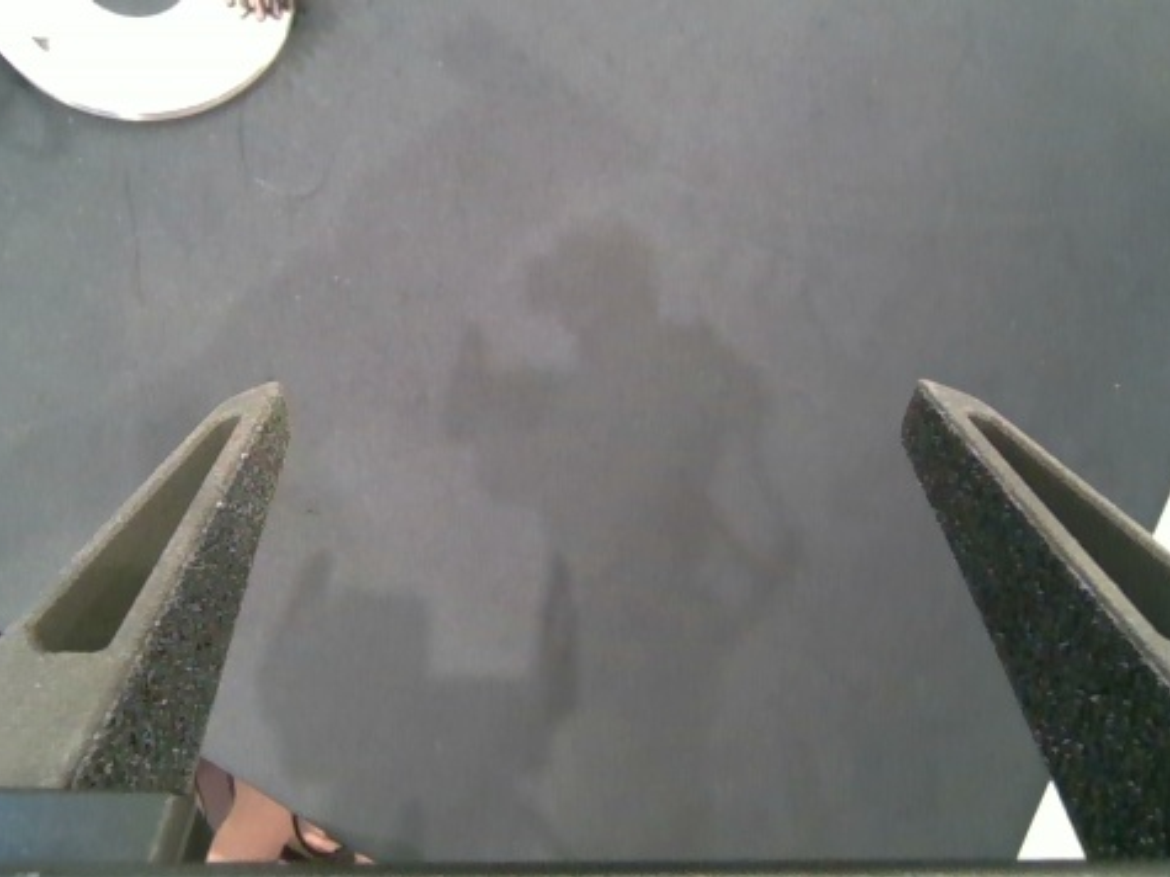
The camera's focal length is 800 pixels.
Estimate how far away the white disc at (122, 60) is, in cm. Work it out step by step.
Actual size: about 10.7 cm
Endpoints: (8, 60), (272, 60)
Size in the image = 272 - 8 = 264 px
Depth = focal length * actual size / size in the image = 800 * 10.7 / 264 = 32.4 cm
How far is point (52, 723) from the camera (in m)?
0.07
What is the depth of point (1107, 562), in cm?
9.2
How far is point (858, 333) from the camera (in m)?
0.40
